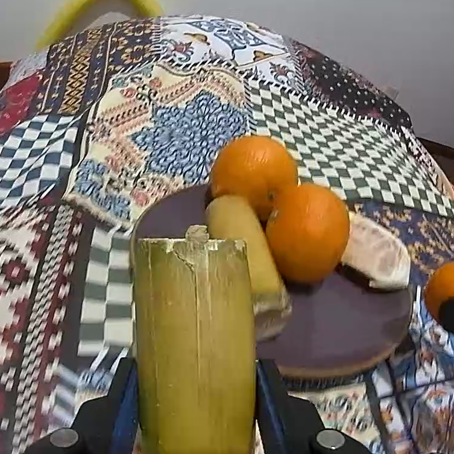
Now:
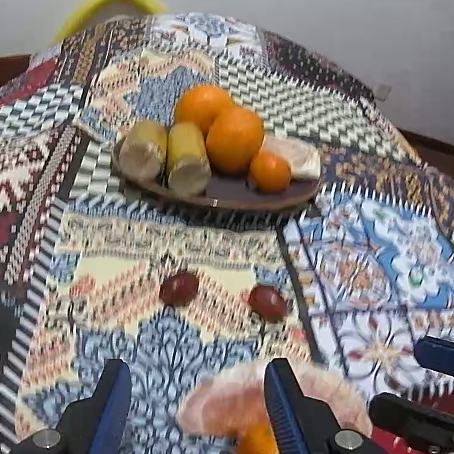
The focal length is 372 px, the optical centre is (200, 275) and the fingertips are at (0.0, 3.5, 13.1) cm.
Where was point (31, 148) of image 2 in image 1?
[10, 259]
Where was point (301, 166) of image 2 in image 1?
[390, 271]
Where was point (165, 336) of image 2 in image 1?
out of view
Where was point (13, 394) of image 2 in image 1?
out of view
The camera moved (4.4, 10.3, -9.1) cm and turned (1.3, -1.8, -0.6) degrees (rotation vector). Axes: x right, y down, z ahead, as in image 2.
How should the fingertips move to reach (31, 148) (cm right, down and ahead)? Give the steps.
Match in image 1: (10, 259)
Lens distortion: too large to triangulate
Depth by eye: about 28.1 cm
Right of the camera: about -14.4 cm
Down from the camera: about -10.8 cm
From the fingertips = (right, down, depth) - fingertips = (-14.4, -10.8, 28.1) - (0.0, 3.5, 13.1) = (-14.4, -14.3, 15.0) cm
Would closing now pinch that exact spot? no
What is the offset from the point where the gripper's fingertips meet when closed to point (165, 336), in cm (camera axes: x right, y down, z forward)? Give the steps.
Match in image 1: out of view, so can't triangulate
Depth by eye: about 21.1 cm
Right of the camera = (x - centre x) * depth / focal length = (165 - 200) * 21.1 / 372 = -2.0 cm
Down from the camera = (y - centre y) * depth / focal length = (336 - 275) * 21.1 / 372 = 3.5 cm
From the fingertips = (right, down, depth) - fingertips = (-2.0, 3.5, 21.1) - (0.0, 3.5, 13.1) = (-2.0, 0.0, 8.0) cm
Would closing now pinch that exact spot? no
